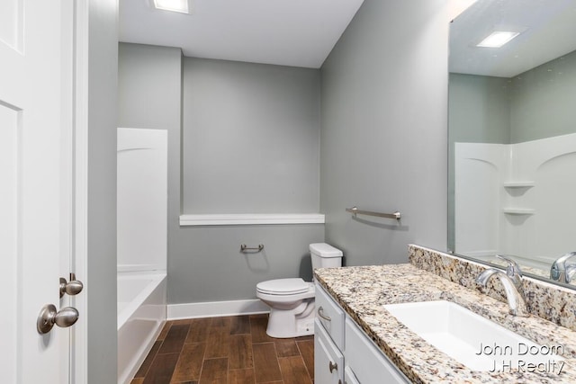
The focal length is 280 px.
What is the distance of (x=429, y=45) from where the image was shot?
135 centimetres

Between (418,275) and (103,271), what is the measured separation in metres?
1.28

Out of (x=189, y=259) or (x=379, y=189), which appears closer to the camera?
(x=379, y=189)

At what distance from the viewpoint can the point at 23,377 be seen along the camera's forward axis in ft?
2.04

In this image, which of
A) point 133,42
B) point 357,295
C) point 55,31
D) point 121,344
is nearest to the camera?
point 55,31

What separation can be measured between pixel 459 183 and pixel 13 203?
1.44 meters

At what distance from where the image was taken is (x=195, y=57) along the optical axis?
281 cm

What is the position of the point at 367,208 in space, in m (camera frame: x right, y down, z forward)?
(0.56, 0.11, 1.96)

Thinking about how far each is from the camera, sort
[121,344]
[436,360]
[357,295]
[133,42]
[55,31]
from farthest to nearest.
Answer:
[133,42] > [121,344] > [357,295] > [55,31] > [436,360]

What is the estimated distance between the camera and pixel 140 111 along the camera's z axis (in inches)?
102

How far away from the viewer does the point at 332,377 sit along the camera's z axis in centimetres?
107

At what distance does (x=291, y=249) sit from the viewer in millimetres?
2932

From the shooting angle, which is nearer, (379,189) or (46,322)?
(46,322)

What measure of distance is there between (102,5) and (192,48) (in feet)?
5.87

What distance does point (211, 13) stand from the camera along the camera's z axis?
214cm

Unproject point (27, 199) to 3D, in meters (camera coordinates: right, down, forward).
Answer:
(-0.59, 0.02, 0.63)

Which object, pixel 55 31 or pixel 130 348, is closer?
pixel 55 31

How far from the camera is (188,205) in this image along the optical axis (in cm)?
282

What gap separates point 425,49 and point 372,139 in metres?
0.63

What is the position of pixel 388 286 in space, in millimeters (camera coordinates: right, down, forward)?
(390, 367, 1087)

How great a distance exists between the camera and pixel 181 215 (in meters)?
2.75

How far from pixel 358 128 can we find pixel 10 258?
1.99m

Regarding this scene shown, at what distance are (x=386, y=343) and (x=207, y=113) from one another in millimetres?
2684
